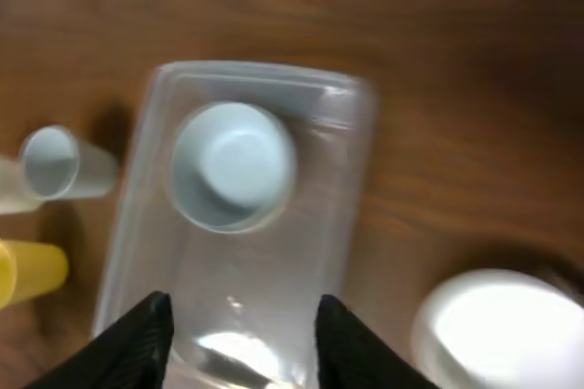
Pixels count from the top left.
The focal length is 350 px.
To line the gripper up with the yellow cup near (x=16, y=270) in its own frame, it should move 24 cm left and 15 cm down.
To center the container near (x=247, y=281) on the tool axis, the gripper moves 1 cm right and 17 cm down.
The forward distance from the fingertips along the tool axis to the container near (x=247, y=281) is 22 cm.
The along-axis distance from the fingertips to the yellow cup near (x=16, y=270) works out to 22 cm.
